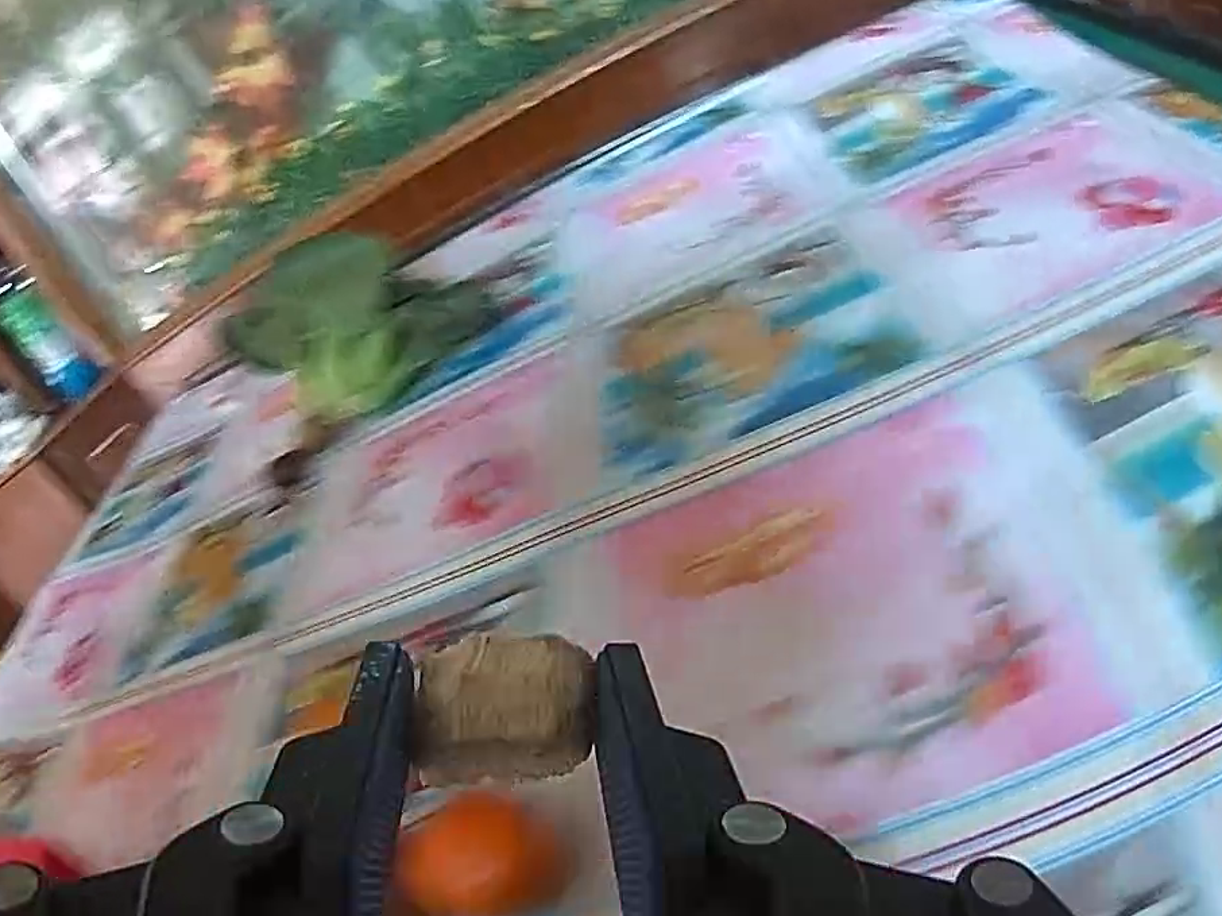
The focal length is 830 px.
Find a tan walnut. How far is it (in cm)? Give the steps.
Position in the image: (503, 710)
Edge pixels: (503, 629), (503, 783)
Size in pixels = 783 - 629 = 154 px
True size: about 2.2 cm
Depth = focal length * true size / size in pixels = 830 * 2.2 / 154 = 11.9 cm
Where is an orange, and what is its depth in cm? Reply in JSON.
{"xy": [476, 855], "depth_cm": 16.7}
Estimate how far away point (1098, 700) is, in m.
0.13
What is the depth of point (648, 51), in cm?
109.2
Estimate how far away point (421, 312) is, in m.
0.43
